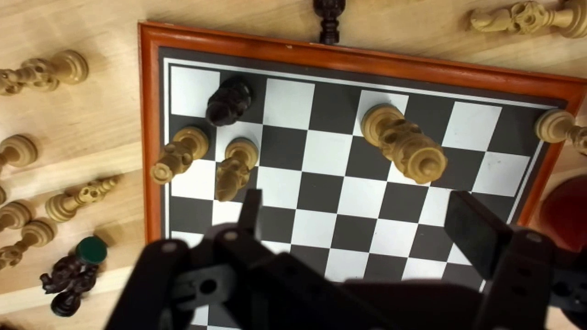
In camera coordinates, the point at <207, 89> has a depth of 0.284 meters.
The point at <159, 103> is at a depth of 0.291 meters.
The Euclidean distance from the point at <159, 103> to the point at <468, 135> measures 0.269 meters.
The distance from the camera to the point at <463, 40> is 0.282 meters.
The camera depth at the point at <468, 135> is 0.292 meters.
In this image, the depth of the point at <247, 268> is roughly 0.094 meters.
Between the point at <539, 312> and the point at <73, 109>, the greater distance from the camera belongs to the point at <73, 109>.
